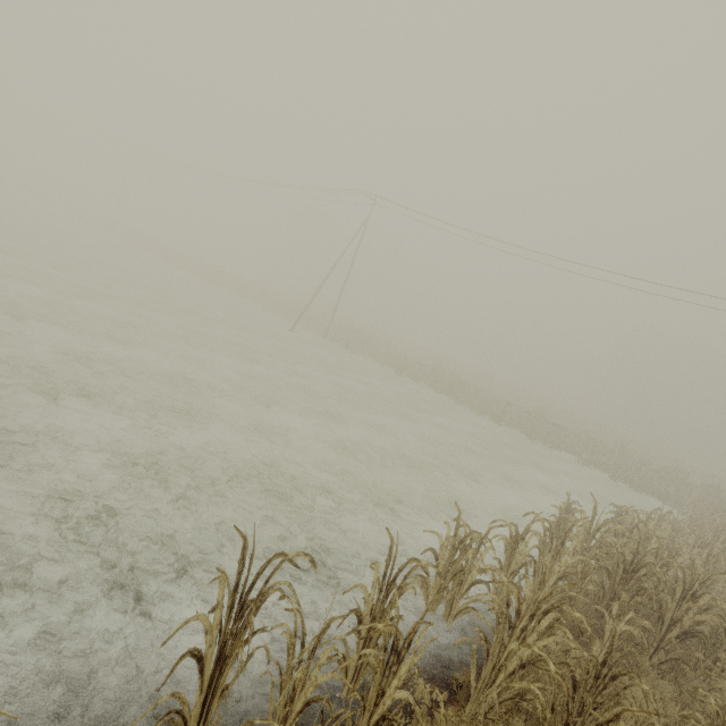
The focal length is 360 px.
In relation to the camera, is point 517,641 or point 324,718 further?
point 517,641

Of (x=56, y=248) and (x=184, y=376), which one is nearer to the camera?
(x=184, y=376)

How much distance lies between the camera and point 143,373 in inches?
416

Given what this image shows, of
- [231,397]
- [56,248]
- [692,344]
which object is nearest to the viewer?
[231,397]

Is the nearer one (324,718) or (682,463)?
(324,718)

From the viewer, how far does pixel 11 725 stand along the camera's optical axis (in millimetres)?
2785

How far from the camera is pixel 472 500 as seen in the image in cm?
1119

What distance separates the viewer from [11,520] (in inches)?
179

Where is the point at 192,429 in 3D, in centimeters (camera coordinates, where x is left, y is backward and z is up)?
(405, -861, -157)

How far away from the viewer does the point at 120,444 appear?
6.95 m

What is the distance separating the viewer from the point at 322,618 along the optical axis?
15.6 feet

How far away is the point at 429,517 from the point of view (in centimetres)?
890

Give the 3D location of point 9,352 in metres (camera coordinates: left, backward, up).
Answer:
(8.40, -8.62, 0.26)

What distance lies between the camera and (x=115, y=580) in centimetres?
429

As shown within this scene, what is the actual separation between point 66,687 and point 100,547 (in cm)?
179

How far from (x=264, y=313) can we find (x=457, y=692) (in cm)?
3443

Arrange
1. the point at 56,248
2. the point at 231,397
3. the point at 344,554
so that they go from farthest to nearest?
the point at 56,248 > the point at 231,397 > the point at 344,554

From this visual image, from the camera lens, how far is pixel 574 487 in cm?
1842
